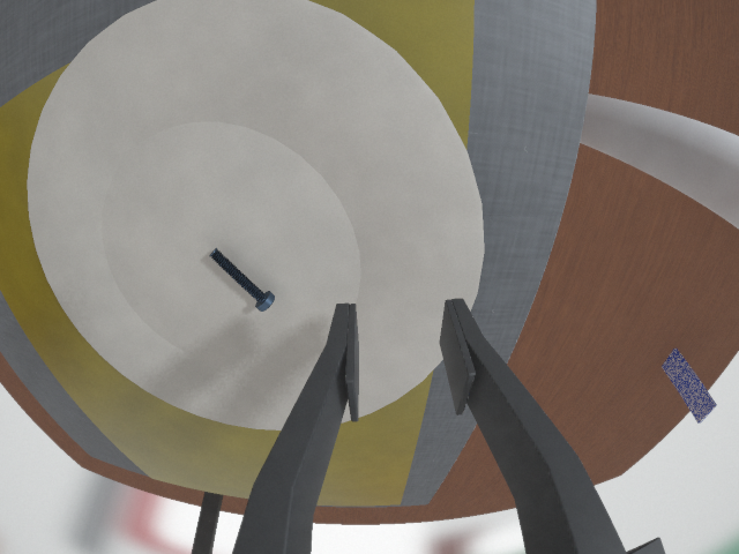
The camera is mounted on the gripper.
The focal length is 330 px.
How far forward is the plate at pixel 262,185, measured from the fingertips along where the gripper points?
4.5 centimetres
Which is nearer to the fingers' tips: pixel 157,244 or the bolt?
the bolt
In this picture, the plate is left of the gripper or right?
left
Would pixel 497,267 remain out ahead of the end effector after it moves 2 centimetres forward? (yes/no)
yes
left/right distance from the fingertips to pixel 68,164
16.7 centimetres to the left
Tell me the along-axis distance from the gripper's tips to pixel 68,164.
3.7 centimetres
Estimate how far pixel 497,267 sits to the left or right of the gripper tips.
5.8 centimetres to the right
